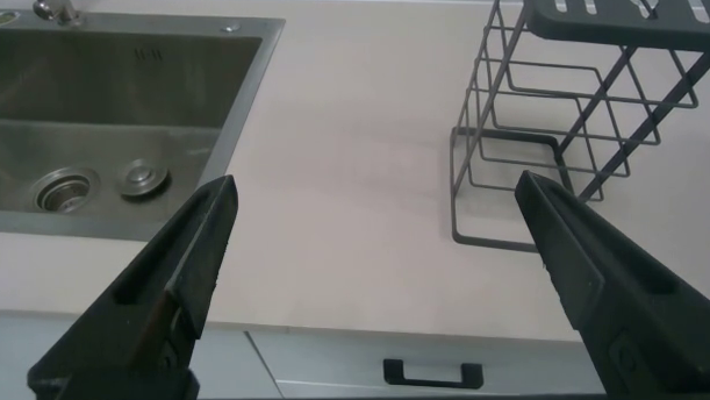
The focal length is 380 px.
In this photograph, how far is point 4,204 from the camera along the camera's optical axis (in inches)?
24.11

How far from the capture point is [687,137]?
476mm

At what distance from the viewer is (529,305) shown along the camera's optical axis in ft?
1.056

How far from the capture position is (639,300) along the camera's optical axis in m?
0.077

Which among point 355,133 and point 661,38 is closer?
point 661,38

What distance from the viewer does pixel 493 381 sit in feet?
1.426

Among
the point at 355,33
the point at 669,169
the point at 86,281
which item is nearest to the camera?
the point at 86,281

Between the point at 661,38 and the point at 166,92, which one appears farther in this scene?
the point at 166,92

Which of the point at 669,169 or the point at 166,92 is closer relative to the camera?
the point at 669,169

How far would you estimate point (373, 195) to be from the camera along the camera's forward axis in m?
0.391

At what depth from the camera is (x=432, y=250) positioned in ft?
1.155

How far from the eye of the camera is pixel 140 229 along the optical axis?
35.6cm

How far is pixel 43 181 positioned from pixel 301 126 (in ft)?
1.664

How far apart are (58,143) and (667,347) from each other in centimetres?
87.7

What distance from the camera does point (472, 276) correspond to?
1.106 feet

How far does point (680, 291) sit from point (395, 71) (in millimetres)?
499

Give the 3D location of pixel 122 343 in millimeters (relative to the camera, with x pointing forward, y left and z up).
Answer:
(68, 43, -26)

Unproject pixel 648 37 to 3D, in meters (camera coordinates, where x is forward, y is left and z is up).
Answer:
(0.196, -0.153, 0.084)

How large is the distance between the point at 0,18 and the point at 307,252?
70.4 centimetres

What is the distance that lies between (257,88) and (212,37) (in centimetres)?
16.8

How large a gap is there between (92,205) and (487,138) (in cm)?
61.7

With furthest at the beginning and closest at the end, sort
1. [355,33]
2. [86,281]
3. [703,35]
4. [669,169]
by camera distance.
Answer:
[355,33] > [669,169] > [86,281] > [703,35]

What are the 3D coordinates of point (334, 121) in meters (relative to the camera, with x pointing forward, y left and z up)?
(0.466, 0.026, 0.096)
